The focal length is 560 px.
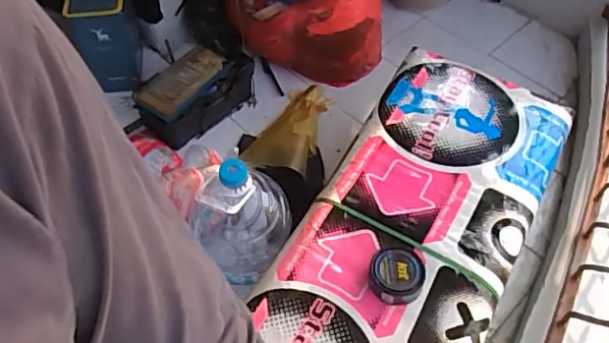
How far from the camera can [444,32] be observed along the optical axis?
220.6 cm

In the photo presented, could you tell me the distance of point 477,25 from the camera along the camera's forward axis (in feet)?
7.241

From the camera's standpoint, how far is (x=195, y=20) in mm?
1885

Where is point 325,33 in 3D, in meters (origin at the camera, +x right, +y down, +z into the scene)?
(0.068, -0.448, 1.774)

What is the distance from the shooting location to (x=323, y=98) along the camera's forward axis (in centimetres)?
186.5

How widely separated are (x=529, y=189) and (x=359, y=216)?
1.363ft

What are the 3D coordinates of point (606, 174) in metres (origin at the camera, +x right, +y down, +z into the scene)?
(0.833, 0.005, 1.557)

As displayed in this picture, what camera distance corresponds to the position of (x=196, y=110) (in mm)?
1746

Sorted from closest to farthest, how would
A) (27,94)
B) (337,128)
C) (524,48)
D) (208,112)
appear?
(27,94) → (208,112) → (337,128) → (524,48)

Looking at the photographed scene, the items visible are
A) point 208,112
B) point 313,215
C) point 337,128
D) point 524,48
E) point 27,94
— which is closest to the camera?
point 27,94

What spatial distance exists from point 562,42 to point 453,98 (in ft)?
3.165

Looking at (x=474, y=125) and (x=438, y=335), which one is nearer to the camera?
(x=438, y=335)

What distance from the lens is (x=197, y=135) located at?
1791 millimetres

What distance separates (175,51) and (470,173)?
1.132 metres

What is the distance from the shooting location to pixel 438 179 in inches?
51.50

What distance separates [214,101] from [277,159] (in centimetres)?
29.8

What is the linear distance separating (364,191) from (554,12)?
1342mm

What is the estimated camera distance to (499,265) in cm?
119.3

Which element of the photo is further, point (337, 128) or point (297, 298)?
point (337, 128)

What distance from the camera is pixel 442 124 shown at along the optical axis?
141.0cm

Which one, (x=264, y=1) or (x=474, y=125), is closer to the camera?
(x=474, y=125)

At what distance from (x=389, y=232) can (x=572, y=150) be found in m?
0.928

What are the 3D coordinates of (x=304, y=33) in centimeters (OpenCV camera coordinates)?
(0.1, -44.9, 177.6)
